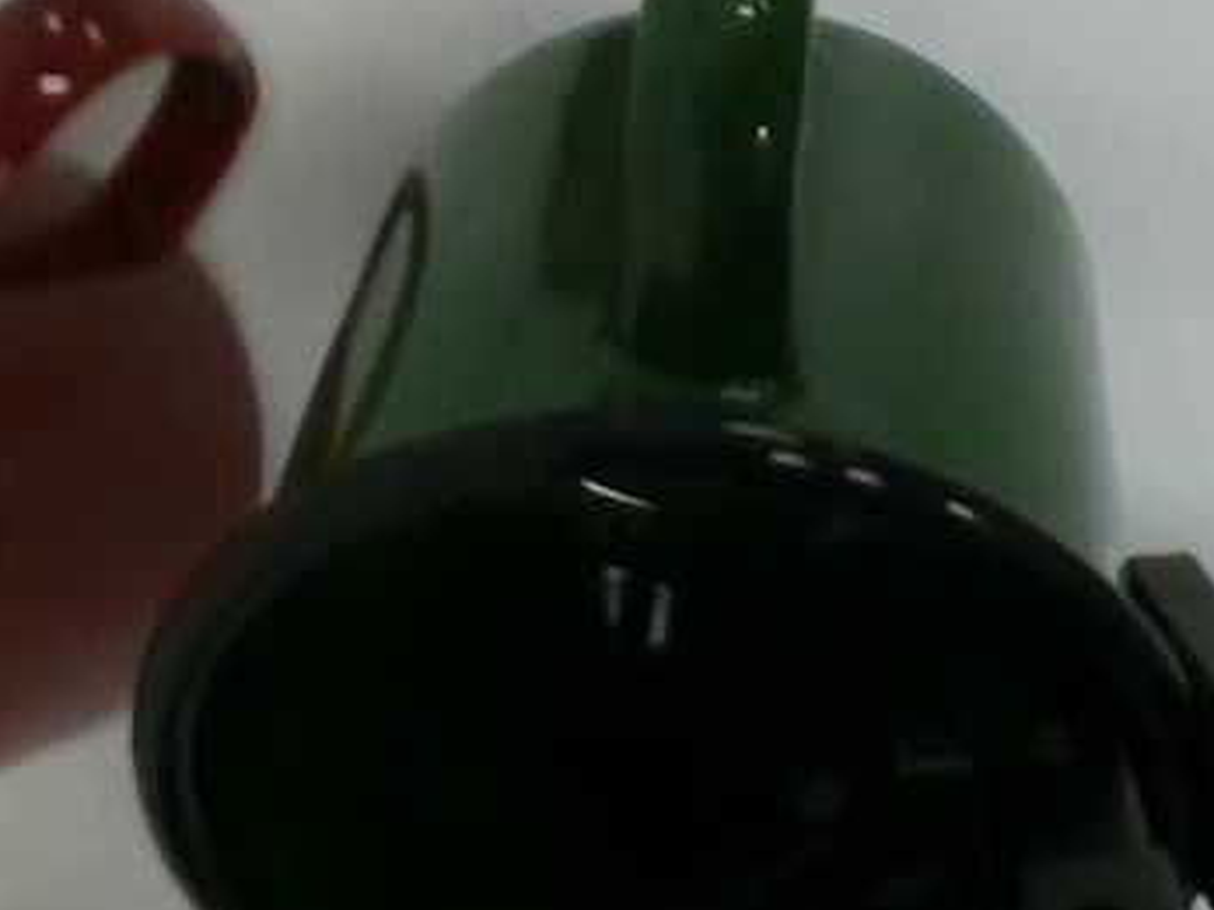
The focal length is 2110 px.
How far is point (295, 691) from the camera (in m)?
0.191
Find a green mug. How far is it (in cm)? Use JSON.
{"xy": [701, 449], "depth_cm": 14.7}
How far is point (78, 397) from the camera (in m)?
0.241
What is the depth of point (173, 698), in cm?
16.3
